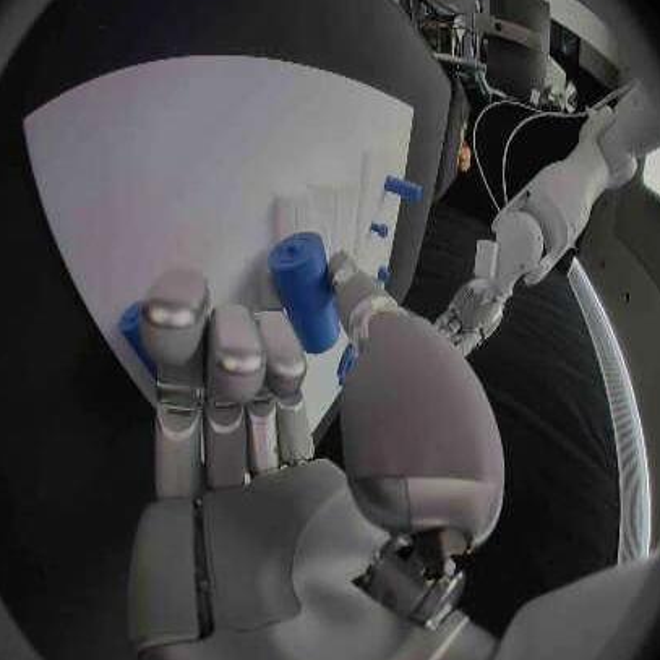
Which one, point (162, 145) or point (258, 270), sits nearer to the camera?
point (162, 145)

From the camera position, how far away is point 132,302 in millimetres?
73

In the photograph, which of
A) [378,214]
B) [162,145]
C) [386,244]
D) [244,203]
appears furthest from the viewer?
[386,244]

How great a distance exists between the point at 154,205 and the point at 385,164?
0.808 feet

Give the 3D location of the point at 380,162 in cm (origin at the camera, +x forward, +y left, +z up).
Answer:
(22.1, -5.9, 15.3)

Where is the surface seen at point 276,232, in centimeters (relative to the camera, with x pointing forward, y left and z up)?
(13.7, 3.5, 5.2)

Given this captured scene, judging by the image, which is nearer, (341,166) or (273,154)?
(273,154)

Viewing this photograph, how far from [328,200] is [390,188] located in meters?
0.114

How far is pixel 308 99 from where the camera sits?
11.2cm

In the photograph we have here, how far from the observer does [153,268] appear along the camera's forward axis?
3.04 inches

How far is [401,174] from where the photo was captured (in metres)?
0.291

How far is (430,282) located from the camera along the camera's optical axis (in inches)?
54.11

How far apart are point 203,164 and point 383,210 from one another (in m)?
0.242

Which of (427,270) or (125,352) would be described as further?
(427,270)

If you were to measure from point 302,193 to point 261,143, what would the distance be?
46mm

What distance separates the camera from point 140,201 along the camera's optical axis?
62mm

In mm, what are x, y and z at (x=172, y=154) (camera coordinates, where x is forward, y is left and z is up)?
(66, 65, 60)

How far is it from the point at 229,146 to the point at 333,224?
0.376 feet

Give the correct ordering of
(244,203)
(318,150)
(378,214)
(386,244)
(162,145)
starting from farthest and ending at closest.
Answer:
(386,244) > (378,214) > (318,150) > (244,203) > (162,145)

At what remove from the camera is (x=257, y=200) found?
11.4cm

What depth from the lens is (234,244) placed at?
11.3 cm

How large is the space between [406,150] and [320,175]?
0.215 meters

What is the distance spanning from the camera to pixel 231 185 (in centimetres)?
9.7
